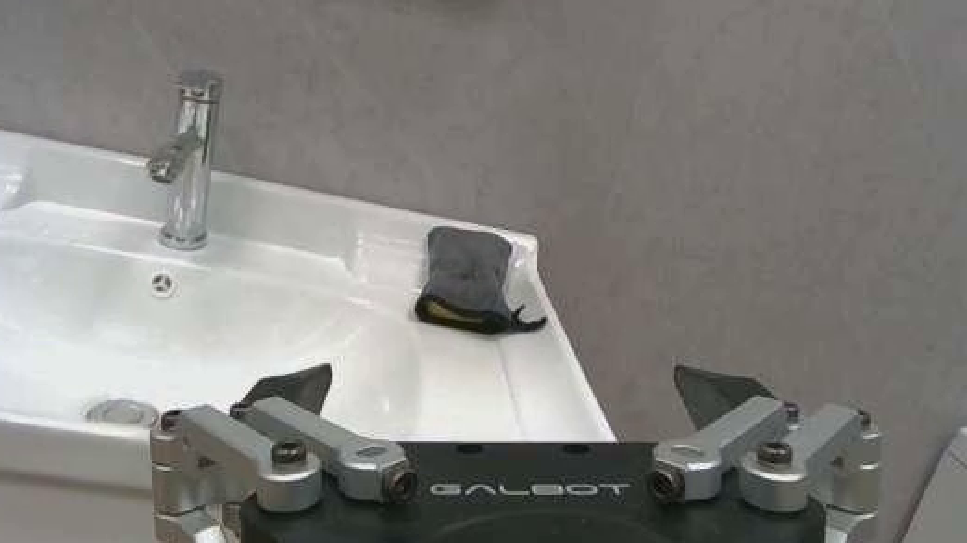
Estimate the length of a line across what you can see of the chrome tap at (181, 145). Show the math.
Real span ≈ 18.8 cm
Edges: (172, 246), (189, 73)
Span in the image = sqrt((189 - 172)^2 + (246 - 73)^2) = 174 px
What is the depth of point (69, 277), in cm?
71.5
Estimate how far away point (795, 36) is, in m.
0.842
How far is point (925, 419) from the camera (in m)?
1.001
